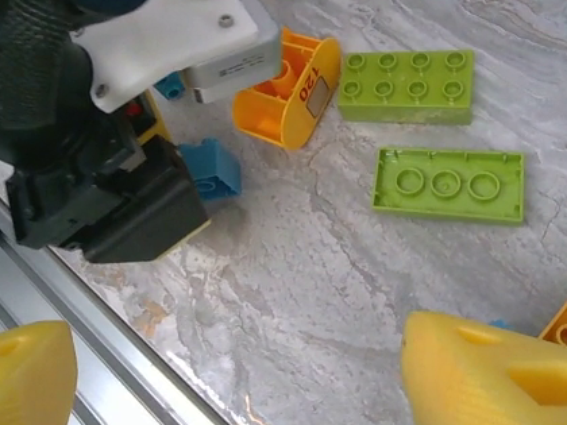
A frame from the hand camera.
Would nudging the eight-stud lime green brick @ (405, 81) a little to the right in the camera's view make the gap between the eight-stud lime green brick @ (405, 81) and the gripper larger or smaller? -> Larger
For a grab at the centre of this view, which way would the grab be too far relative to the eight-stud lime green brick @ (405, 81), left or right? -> Left
